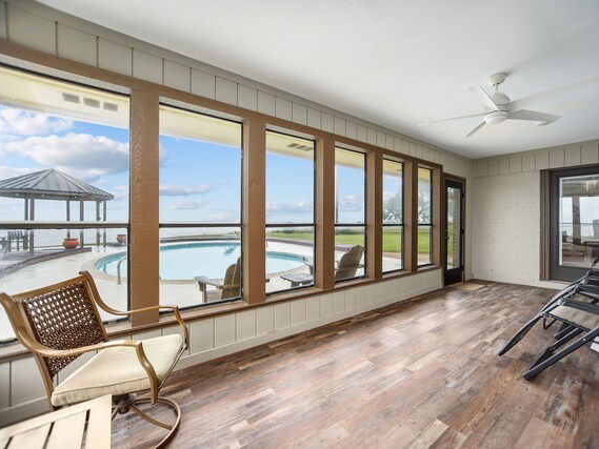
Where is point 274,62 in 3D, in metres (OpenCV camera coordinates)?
(-0.22, -1.46, 2.44)

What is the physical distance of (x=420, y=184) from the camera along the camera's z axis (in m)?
5.10

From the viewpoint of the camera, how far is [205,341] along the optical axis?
8.25 ft

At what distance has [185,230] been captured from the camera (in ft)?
8.54

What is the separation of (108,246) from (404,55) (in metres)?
2.96

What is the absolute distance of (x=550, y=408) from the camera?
5.80ft

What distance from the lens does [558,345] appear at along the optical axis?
2.13 metres

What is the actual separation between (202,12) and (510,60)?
256cm

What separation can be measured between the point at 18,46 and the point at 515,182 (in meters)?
7.34

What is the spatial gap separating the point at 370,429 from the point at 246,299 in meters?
1.59

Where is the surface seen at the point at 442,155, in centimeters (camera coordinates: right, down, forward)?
(287, -139, 525)

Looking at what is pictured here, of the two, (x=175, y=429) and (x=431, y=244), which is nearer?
(x=175, y=429)

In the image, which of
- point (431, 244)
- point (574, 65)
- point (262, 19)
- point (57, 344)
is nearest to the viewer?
point (57, 344)

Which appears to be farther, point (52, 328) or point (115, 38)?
point (115, 38)

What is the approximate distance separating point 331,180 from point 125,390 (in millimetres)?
2754

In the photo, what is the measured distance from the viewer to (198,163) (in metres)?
2.81

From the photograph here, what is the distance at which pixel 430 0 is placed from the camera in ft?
5.55

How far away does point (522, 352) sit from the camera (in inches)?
100

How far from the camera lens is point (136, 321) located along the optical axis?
2.20 meters

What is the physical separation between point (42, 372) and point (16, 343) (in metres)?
0.75

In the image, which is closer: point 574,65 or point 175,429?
point 175,429

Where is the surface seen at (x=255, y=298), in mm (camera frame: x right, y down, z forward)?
(-450, 762, 2802)

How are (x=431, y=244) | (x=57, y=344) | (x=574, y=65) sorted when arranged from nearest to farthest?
(x=57, y=344), (x=574, y=65), (x=431, y=244)
